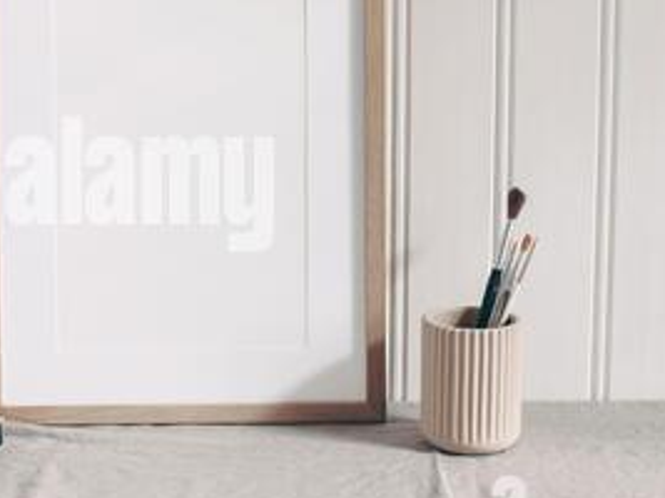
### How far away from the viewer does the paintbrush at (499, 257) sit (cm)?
175.5 centimeters

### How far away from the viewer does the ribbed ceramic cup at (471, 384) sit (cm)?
170.2 centimeters

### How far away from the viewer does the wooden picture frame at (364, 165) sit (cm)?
179.3 centimeters

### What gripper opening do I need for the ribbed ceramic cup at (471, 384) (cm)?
7.3 centimeters

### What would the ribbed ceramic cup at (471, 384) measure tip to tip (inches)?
4.3 inches

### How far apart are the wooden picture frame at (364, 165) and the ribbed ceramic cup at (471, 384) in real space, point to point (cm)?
20.1 centimeters

